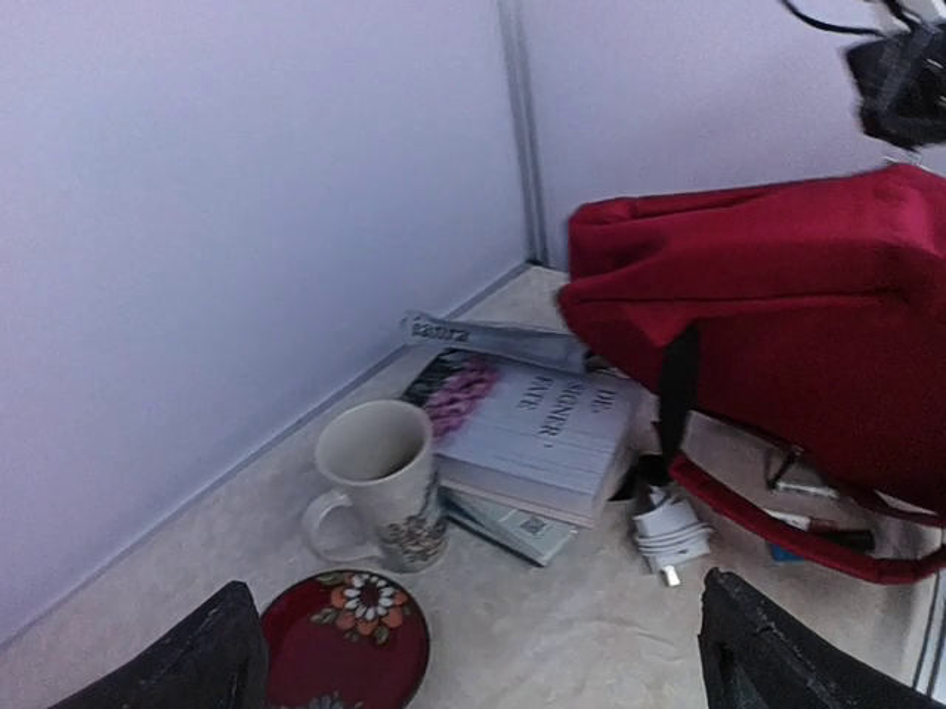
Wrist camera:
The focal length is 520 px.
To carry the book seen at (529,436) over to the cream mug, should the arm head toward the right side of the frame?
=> no
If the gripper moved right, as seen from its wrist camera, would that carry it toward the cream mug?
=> no
